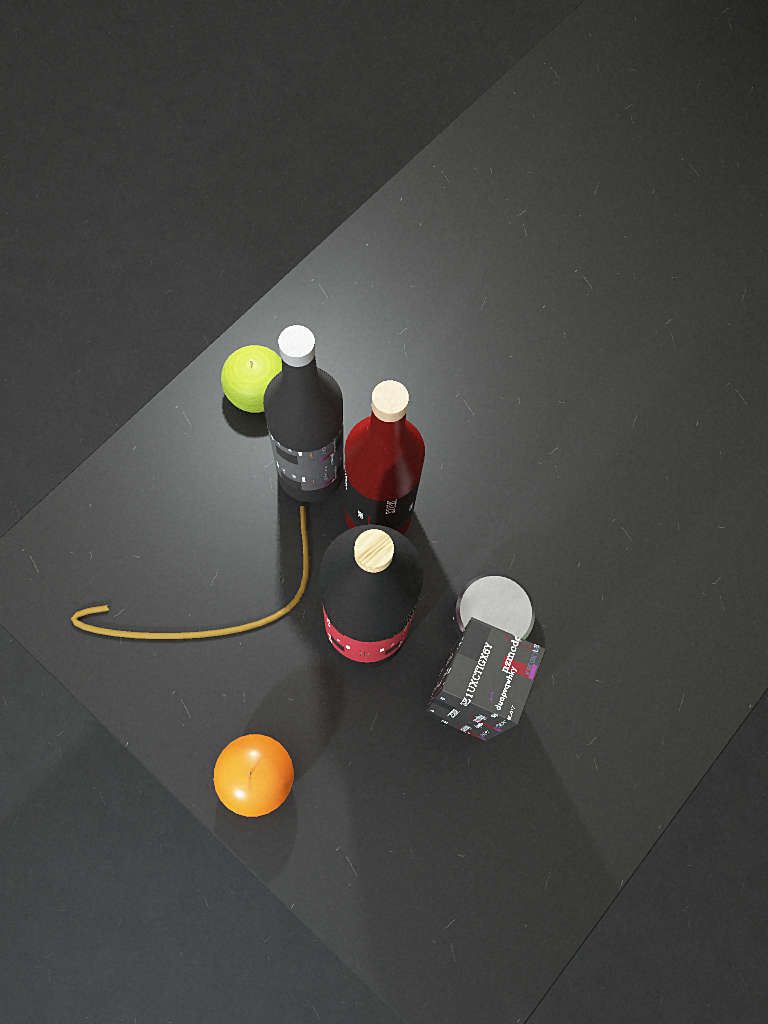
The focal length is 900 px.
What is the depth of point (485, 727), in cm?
85.9
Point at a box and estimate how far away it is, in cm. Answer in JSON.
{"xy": [485, 681], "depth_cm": 77.3}
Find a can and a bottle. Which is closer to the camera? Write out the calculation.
Can: pixel (495, 605), depth ≈ 95.7 cm
Bottle: pixel (383, 463), depth ≈ 81.0 cm
Comparison: 81.0 < 95.7
Closer to the camera: bottle
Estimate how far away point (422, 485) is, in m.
1.035
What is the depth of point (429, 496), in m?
1.031
